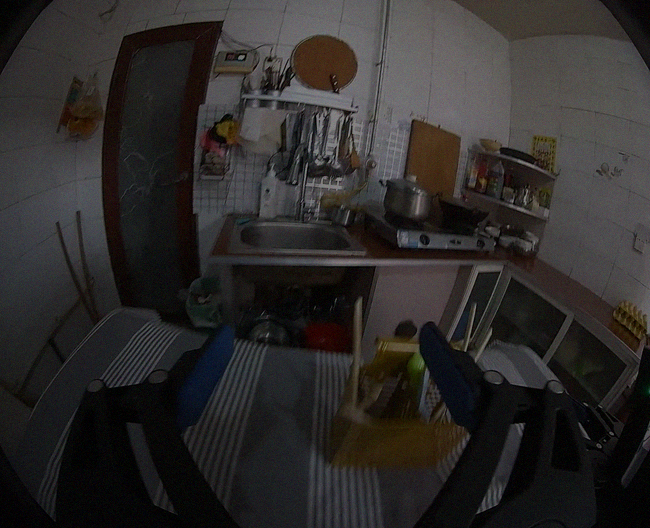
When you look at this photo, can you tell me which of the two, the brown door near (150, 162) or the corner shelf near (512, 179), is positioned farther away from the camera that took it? The corner shelf.
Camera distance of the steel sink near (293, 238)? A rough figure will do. About 1078 millimetres.
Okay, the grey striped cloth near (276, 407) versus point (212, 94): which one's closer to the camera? The grey striped cloth near (276, 407).
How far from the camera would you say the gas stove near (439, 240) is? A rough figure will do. About 1070 millimetres.
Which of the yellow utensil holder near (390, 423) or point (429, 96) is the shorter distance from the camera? The yellow utensil holder near (390, 423).
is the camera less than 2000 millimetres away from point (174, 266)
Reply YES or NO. YES.
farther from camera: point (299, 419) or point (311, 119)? Point (311, 119).
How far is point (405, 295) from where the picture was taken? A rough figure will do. About 1134 millimetres.
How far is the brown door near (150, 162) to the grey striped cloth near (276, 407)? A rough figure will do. About 1365 millimetres.
